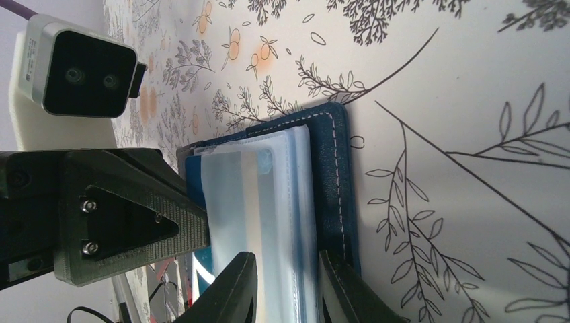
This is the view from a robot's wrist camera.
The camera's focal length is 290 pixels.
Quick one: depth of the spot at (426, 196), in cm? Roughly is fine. 7cm.
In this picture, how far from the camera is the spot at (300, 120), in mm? 103mm.
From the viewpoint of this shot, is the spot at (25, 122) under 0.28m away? Yes.
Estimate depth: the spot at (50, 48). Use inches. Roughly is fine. 5in.
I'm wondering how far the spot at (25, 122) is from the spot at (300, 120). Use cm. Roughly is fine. 14cm.
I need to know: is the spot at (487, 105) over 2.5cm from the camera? Yes.
